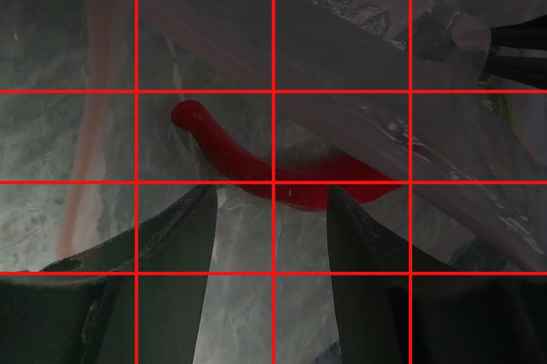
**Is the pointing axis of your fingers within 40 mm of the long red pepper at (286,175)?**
yep

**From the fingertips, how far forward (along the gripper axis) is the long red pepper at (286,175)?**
24 mm

